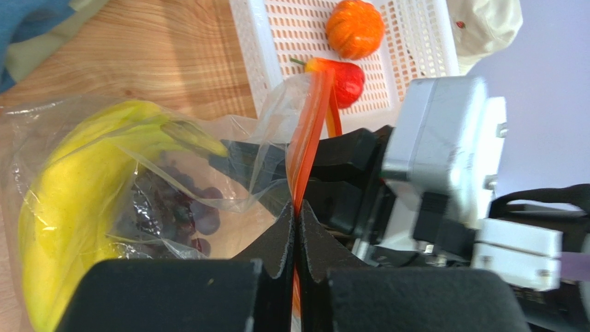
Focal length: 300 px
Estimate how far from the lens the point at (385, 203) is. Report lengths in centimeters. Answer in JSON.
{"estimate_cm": 15}
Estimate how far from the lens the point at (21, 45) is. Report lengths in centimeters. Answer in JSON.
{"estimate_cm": 21}
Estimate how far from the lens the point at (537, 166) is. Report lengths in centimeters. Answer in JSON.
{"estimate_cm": 67}
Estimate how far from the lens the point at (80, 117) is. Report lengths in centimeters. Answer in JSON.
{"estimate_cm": 25}
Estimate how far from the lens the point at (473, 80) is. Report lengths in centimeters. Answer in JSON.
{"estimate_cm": 10}
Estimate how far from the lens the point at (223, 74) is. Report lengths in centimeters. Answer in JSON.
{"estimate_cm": 34}
